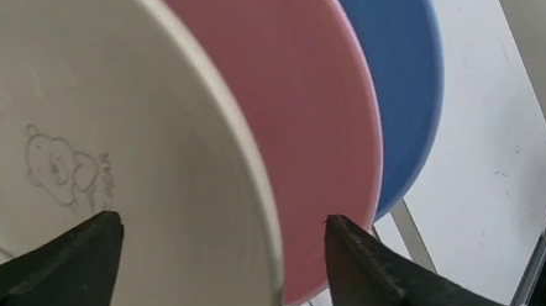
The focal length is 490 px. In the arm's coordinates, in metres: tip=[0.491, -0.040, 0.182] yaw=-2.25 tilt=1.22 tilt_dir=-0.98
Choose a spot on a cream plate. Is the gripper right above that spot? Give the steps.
Cream plate: pixel (37, 140)
Going straight down, the gripper lands at: (220, 224)
Offset right in the picture ≈ -0.043 m
Offset up in the picture ≈ 0.031 m
Picture right, in the arm's axes = (cos(yaw), sin(yaw)) = (cos(-2.25), sin(-2.25)) = (-0.628, -0.778)
Picture up, in the arm's axes = (-sin(yaw), cos(yaw)) = (0.778, -0.628)
Move = offset right × picture right + offset up × picture up = -0.043 × (-0.628, -0.778) + 0.031 × (0.778, -0.628) = (0.051, 0.014) m
Target = tip + move = (0.491, -0.040) + (0.051, 0.014) = (0.542, -0.026) m
Length of the move = √(0.051² + 0.014²) = 0.053 m
Lined up (within 0.02 m)? 0.053 ≥ 0.02, so no
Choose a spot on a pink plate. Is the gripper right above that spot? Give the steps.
Pink plate: pixel (284, 79)
Going straight down, the gripper lands at: (220, 224)
Offset right in the picture ≈ 0.021 m
Offset up in the picture ≈ 0.052 m
Picture right, in the arm's axes = (cos(yaw), sin(yaw)) = (cos(-2.25), sin(-2.25)) = (-0.628, -0.778)
Picture up, in the arm's axes = (-sin(yaw), cos(yaw)) = (0.778, -0.628)
Move = offset right × picture right + offset up × picture up = 0.021 × (-0.628, -0.778) + 0.052 × (0.778, -0.628) = (0.027, -0.049) m
Target = tip + move = (0.491, -0.040) + (0.027, -0.049) = (0.518, -0.089) m
Length of the move = √(0.027² + (-0.049)²) = 0.056 m
Lined up (within 0.02 m)? 0.056 ≥ 0.02, so no
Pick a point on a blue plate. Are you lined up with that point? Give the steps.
Blue plate: pixel (388, 19)
Going straight down, the gripper lands at: (220, 224)
Offset right in the picture ≈ 0.068 m
Offset up in the picture ≈ 0.087 m
Picture right, in the arm's axes = (cos(yaw), sin(yaw)) = (cos(-2.25), sin(-2.25)) = (-0.628, -0.778)
Picture up, in the arm's axes = (-sin(yaw), cos(yaw)) = (0.778, -0.628)
Move = offset right × picture right + offset up × picture up = 0.068 × (-0.628, -0.778) + 0.087 × (0.778, -0.628) = (0.025, -0.108) m
Target = tip + move = (0.491, -0.040) + (0.025, -0.108) = (0.516, -0.148) m
Length of the move = √(0.025² + (-0.108)²) = 0.111 m
Lined up (within 0.02 m)? 0.111 ≥ 0.02, so no
